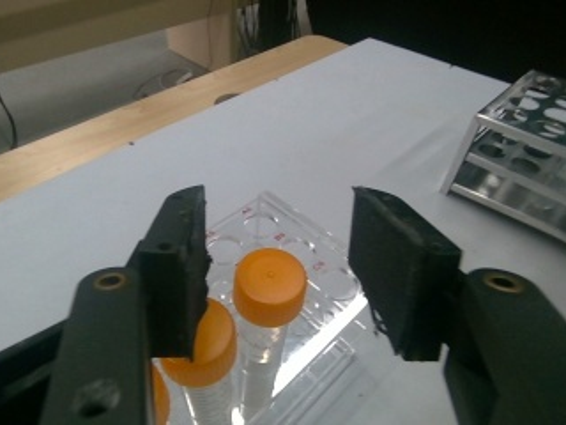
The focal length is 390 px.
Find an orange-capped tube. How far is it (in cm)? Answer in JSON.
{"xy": [200, 374], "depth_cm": 8.6}
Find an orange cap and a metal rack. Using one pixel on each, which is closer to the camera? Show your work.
Orange cap: at (269, 271), depth ≈ 10.9 cm
Metal rack: at (533, 167), depth ≈ 26.5 cm
Depths: 10.9 < 26.5
Closer to the camera: orange cap
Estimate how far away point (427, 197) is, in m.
0.31
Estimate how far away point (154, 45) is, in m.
2.34
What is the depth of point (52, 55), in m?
1.37
